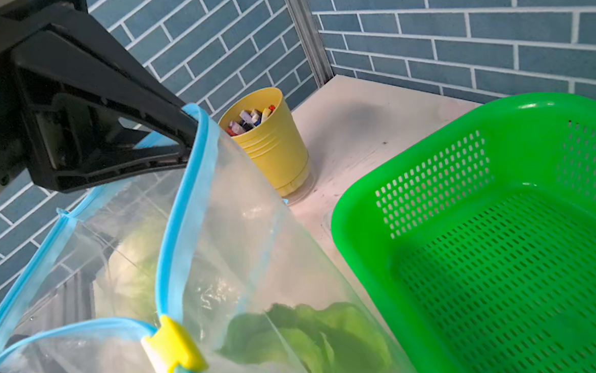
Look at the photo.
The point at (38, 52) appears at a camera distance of 112 mm.
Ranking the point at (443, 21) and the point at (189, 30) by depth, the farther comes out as the point at (189, 30).
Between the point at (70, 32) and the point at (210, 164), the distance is 76 mm.
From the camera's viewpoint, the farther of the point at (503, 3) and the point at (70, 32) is the point at (503, 3).
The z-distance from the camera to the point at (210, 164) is 128 mm.
